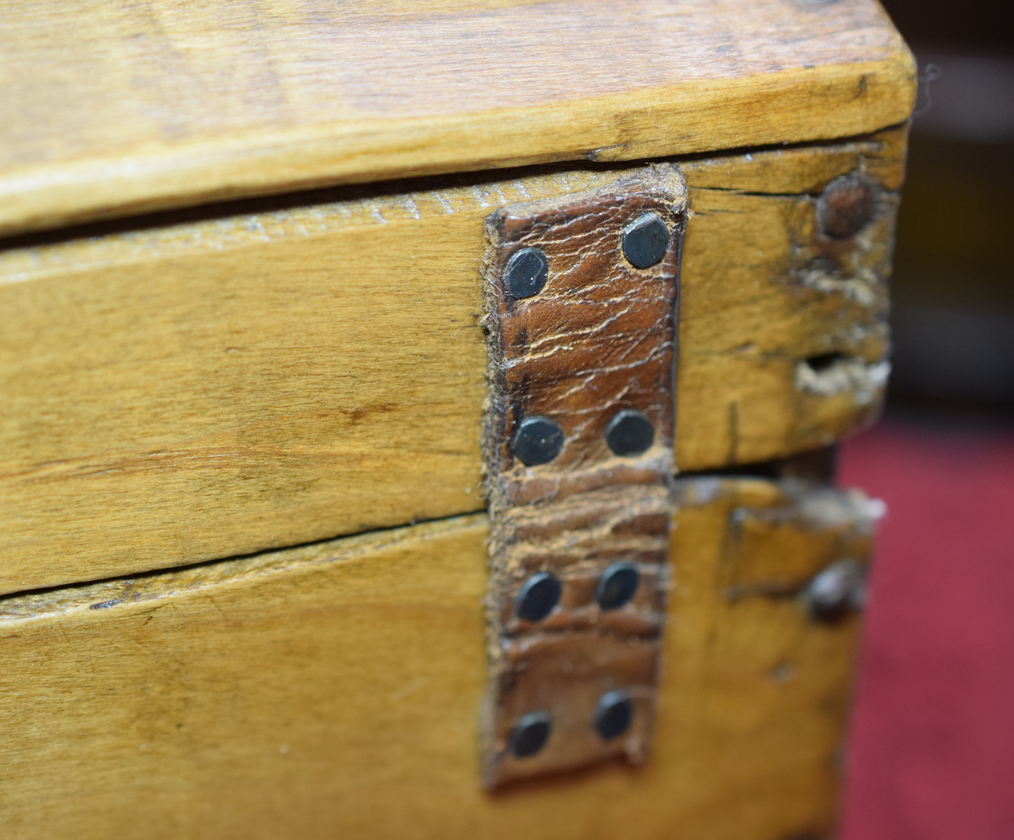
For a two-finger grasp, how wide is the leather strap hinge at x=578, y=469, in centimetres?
The width across the leather strap hinge at x=578, y=469 works out to 2.3 centimetres.

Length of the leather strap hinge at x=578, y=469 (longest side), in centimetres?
The real-world length of the leather strap hinge at x=578, y=469 comes to approximately 7.2 centimetres.

